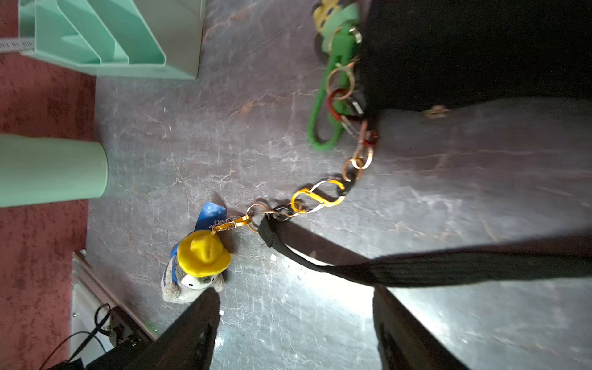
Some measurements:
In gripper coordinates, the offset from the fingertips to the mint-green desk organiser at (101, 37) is 28.2 centimetres left, 12.7 centimetres up and 29.3 centimetres forward.
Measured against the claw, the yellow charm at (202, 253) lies left.
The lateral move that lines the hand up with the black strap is 11.5 centimetres right.
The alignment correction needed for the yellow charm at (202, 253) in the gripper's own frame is 9.7 centimetres left and 7.5 centimetres down.
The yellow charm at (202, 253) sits 22.1 centimetres from the camera.
